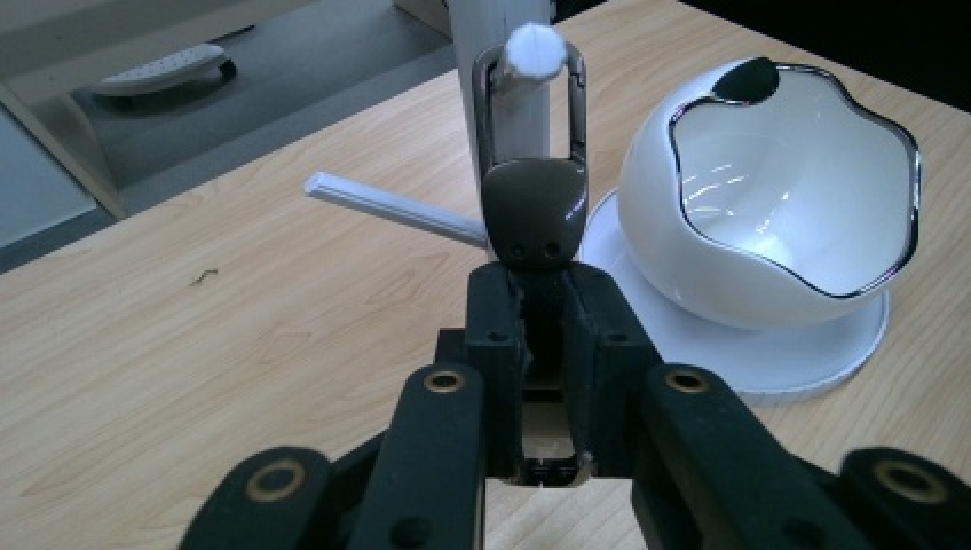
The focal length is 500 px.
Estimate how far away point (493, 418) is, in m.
0.08
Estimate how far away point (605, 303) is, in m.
0.09
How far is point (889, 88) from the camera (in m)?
0.40
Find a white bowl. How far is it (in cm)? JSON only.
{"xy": [770, 191], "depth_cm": 28.3}
